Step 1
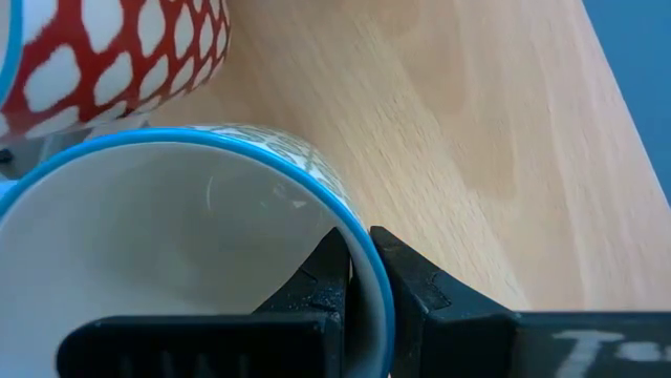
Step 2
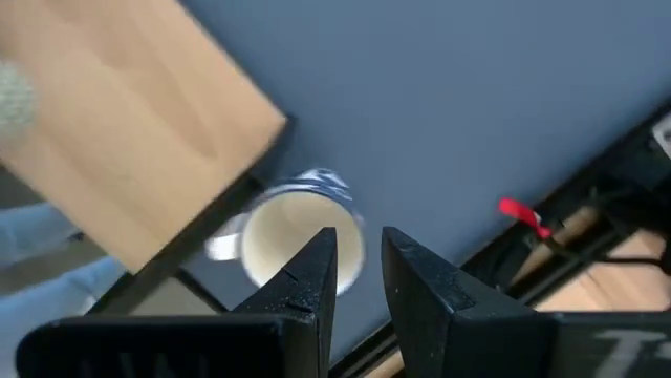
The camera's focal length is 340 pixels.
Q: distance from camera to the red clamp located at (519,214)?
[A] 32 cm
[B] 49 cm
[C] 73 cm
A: [A]
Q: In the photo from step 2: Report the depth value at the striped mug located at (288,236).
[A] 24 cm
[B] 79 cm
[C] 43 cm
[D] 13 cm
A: [A]
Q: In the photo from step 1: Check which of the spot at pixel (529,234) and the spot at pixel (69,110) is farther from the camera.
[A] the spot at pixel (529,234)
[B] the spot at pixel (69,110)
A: [A]
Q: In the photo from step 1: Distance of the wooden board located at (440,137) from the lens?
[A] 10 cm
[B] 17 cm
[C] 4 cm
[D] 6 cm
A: [B]
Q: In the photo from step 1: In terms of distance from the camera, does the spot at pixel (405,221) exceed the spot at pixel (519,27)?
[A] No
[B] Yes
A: [B]
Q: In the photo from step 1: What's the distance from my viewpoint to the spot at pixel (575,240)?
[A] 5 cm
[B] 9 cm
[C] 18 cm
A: [C]
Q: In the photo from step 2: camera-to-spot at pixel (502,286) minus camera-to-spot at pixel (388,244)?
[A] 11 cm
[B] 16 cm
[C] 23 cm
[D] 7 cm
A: [C]
